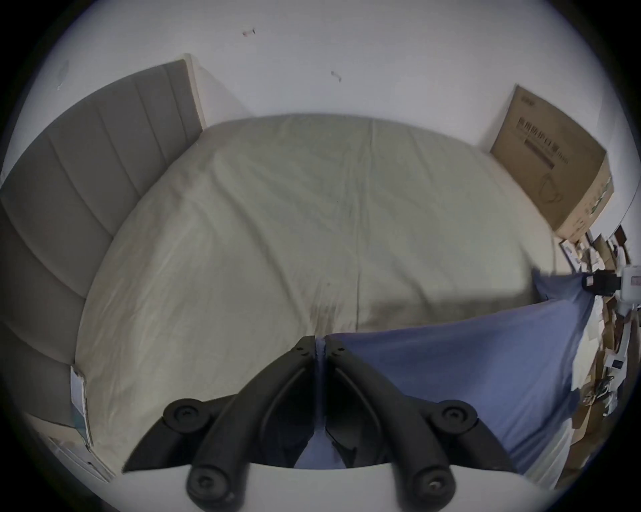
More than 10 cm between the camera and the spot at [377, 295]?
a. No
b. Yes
b.

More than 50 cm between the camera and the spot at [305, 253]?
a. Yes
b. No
b.

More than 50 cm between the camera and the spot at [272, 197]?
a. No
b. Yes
a.

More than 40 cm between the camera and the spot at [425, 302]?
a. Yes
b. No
b.

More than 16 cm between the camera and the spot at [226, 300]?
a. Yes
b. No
a.

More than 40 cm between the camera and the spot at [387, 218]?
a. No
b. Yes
a.

